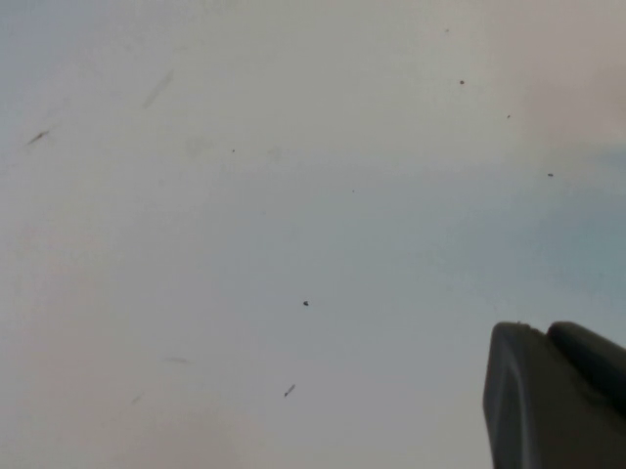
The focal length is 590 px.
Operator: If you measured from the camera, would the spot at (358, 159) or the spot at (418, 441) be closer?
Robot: the spot at (418, 441)
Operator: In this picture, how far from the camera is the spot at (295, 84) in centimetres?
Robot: ~40.4 centimeters
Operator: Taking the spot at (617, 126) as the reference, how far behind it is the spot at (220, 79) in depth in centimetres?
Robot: ~8.4 centimeters
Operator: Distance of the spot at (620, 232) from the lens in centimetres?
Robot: ~28.6 centimeters
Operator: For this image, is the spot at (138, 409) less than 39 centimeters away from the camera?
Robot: yes
